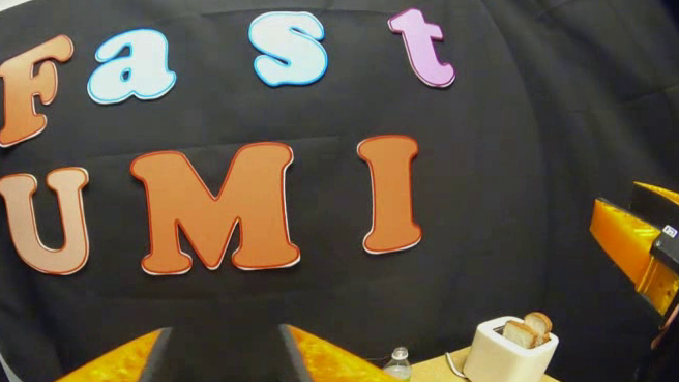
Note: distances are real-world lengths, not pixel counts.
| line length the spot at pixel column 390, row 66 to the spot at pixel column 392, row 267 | 0.52 m |
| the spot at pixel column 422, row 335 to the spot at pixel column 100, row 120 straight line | 0.93 m |
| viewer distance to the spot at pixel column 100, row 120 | 0.58 m |
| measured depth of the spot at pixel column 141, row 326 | 0.60 m |
